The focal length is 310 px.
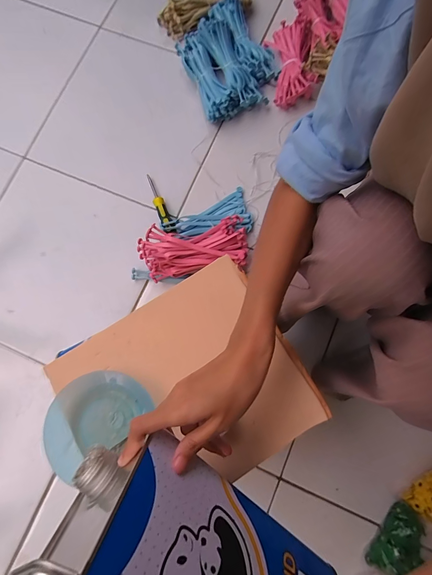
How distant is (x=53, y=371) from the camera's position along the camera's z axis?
1.248 feet

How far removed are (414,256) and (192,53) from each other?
0.701 meters

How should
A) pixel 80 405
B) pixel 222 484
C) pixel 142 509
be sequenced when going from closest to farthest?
pixel 142 509
pixel 222 484
pixel 80 405

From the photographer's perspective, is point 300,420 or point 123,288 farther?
point 123,288

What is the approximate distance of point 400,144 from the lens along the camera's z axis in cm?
19.8

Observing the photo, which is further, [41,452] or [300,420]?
[41,452]

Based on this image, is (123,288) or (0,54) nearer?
(123,288)

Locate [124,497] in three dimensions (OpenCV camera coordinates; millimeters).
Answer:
(-65, 148, 216)

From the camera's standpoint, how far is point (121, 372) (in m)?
0.381

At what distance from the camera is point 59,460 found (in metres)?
0.347

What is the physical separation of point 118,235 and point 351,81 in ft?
1.869

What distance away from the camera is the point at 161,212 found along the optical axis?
65.1 centimetres

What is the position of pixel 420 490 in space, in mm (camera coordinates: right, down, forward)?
(354, 352, 532)

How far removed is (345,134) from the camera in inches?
9.91

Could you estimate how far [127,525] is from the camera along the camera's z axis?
207 mm

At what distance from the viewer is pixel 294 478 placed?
1.884 ft

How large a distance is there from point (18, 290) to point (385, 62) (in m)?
0.706

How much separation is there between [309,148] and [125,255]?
0.491 m

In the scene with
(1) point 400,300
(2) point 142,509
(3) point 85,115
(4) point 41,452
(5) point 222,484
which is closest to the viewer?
(2) point 142,509

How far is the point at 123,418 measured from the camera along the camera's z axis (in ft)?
1.224

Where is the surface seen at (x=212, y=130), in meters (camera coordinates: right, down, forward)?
(-0.008, -0.358, 0.696)

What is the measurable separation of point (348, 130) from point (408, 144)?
67 mm

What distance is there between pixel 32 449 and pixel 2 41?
3.145ft
